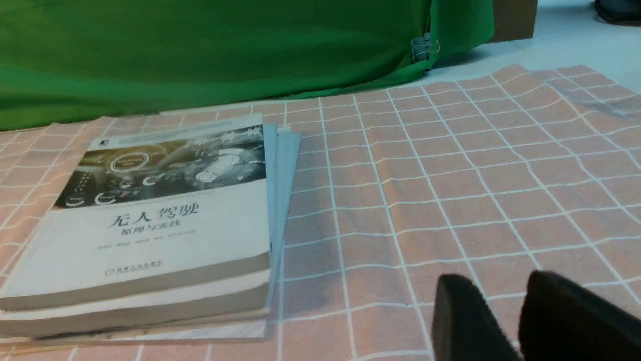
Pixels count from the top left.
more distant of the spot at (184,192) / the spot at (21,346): the spot at (184,192)
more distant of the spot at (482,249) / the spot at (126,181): the spot at (126,181)
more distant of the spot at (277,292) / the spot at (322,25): the spot at (322,25)
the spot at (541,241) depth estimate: 30.9 cm
